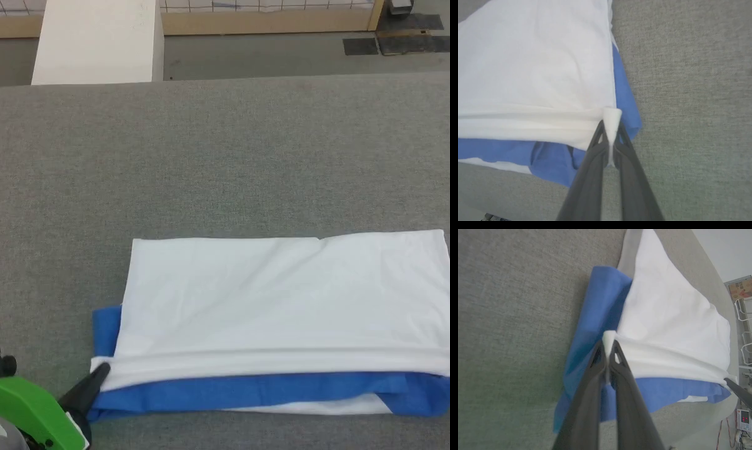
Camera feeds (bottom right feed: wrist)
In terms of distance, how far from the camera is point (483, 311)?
3.50 inches

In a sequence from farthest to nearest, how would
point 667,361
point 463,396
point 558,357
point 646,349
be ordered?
1. point 667,361
2. point 646,349
3. point 558,357
4. point 463,396

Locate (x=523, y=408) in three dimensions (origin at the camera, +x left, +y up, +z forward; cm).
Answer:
(5.5, -4.6, 10.1)

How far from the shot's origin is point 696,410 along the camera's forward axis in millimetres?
285

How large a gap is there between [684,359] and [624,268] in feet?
0.504

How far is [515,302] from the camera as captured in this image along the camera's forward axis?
9.9cm

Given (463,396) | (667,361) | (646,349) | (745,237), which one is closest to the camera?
(463,396)

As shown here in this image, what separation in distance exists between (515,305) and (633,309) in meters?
0.104

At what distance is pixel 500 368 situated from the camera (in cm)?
9.5

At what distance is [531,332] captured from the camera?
0.348 ft

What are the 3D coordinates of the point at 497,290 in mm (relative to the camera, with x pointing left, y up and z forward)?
(69, 31, 93)

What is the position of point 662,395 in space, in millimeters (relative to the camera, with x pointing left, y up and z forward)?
(-68, -67, 185)

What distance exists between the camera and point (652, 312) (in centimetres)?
17.9

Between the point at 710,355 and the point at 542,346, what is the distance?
31.0cm

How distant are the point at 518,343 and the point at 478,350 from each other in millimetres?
22

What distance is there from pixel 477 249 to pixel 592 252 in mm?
88

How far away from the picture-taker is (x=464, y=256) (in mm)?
83

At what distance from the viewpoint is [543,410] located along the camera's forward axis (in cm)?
10.9

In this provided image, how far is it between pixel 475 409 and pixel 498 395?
0.013 meters

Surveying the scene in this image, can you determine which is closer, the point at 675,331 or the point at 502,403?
the point at 502,403

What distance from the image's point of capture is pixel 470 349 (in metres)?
0.085

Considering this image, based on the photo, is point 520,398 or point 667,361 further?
point 667,361

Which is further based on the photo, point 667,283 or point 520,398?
point 667,283
